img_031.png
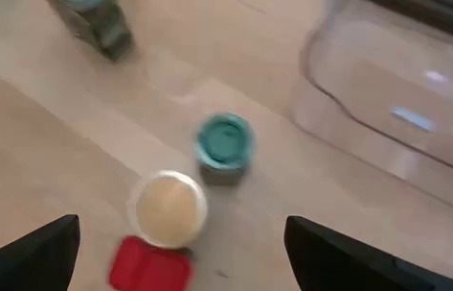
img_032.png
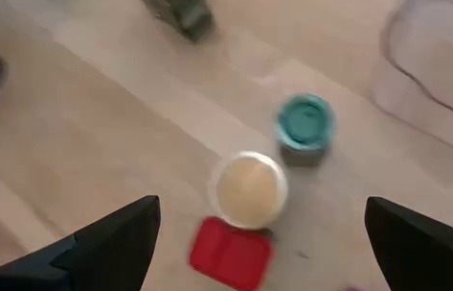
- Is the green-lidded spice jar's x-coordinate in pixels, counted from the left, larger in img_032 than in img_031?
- yes
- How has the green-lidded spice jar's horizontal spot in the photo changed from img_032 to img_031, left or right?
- left
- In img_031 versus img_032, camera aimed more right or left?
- right
